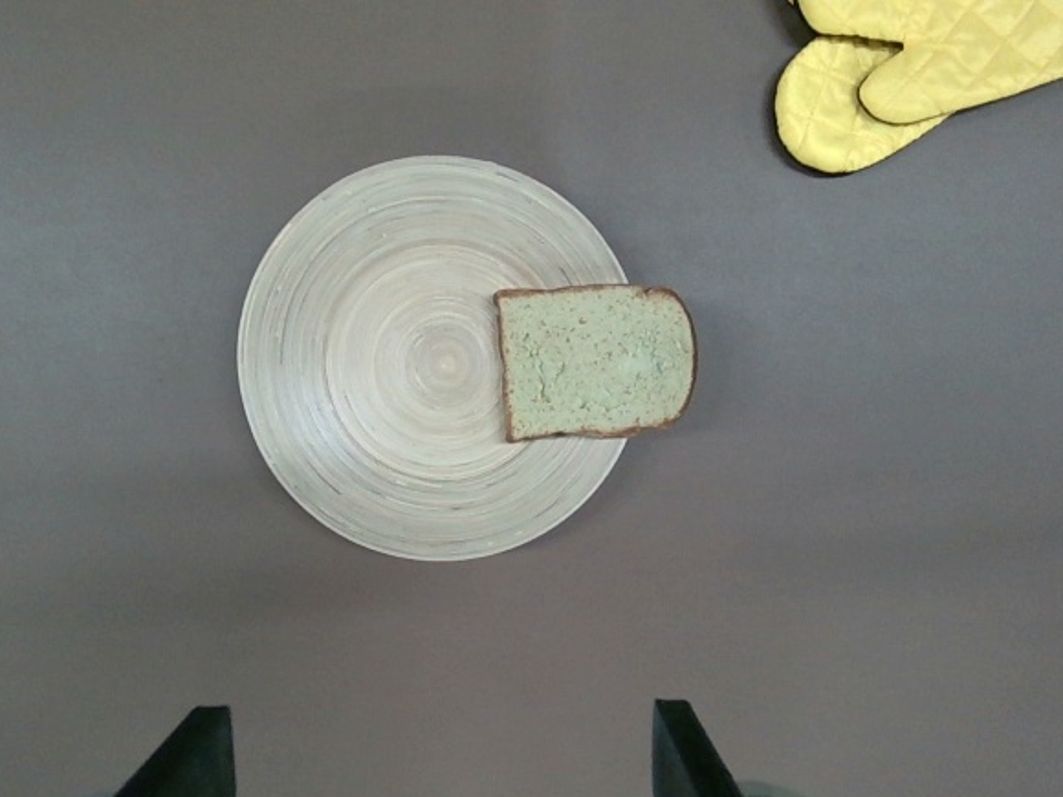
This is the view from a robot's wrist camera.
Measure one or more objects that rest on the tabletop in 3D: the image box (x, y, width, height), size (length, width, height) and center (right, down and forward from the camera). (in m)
- round white plate: [238, 158, 387, 403], [0.296, 0.278, 0.033], [-0.077, -0.024, 0.548] m

